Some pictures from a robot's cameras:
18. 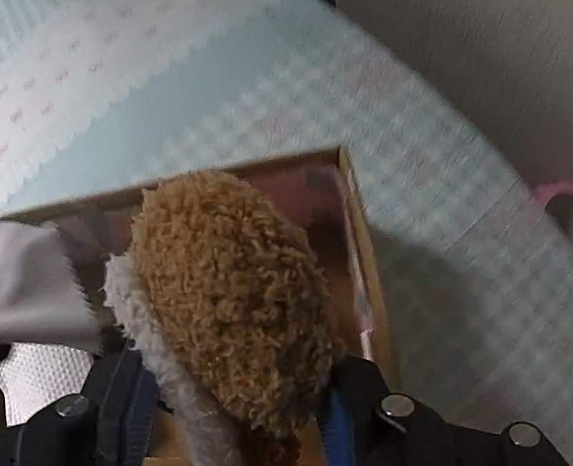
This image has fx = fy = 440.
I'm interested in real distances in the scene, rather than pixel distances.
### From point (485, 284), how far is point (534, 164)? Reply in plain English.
Estimated: 248 mm.

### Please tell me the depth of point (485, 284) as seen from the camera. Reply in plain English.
The camera is 274 mm from point (485, 284).

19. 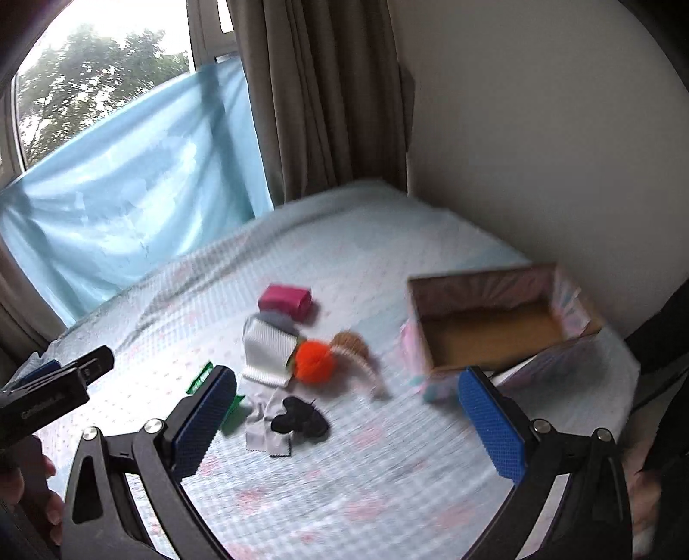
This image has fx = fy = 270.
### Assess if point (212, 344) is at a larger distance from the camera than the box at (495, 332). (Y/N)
Y.

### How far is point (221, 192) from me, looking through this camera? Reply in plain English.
Depth: 921 mm.

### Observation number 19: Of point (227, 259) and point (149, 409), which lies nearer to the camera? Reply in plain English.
Going with point (149, 409).

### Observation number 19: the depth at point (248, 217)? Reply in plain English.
Depth: 1051 mm.

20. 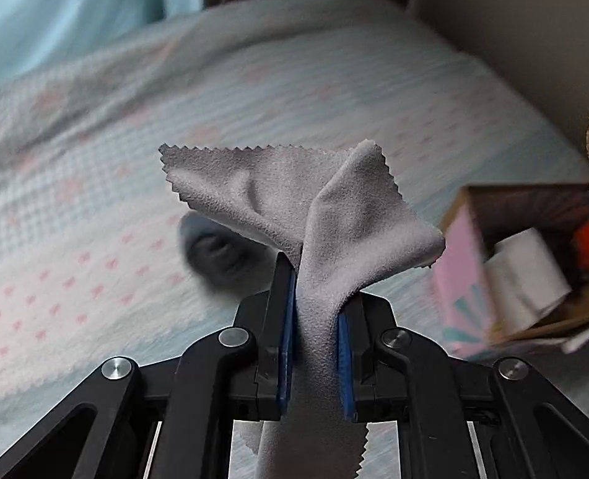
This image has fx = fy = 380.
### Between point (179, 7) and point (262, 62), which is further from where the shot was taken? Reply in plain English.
Point (179, 7).

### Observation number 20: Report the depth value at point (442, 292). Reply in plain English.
Approximately 447 mm.

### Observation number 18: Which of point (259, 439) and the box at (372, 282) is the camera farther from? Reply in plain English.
The farther one is the box at (372, 282).

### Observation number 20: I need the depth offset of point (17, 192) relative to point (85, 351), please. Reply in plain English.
About 92 mm further away.

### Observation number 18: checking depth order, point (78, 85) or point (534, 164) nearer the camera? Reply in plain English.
Should be point (78, 85).

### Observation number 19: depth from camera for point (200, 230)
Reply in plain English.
About 948 mm.

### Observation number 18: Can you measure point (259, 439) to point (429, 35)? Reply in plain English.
That's roughly 486 mm.

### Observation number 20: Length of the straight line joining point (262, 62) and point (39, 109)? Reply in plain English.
It's about 417 mm.

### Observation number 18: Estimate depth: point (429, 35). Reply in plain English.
I'd say 454 mm.

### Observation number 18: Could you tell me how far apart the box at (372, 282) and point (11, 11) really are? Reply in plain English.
Somewhere around 514 mm.

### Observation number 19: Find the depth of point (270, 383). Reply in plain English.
Estimated at 414 mm.

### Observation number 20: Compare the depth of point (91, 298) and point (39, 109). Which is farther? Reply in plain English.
Point (39, 109) is the more distant one.

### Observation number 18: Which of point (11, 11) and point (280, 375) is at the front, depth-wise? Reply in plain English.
I'd say point (280, 375).

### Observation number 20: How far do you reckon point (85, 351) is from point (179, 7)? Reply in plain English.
Straight line: 813 mm.

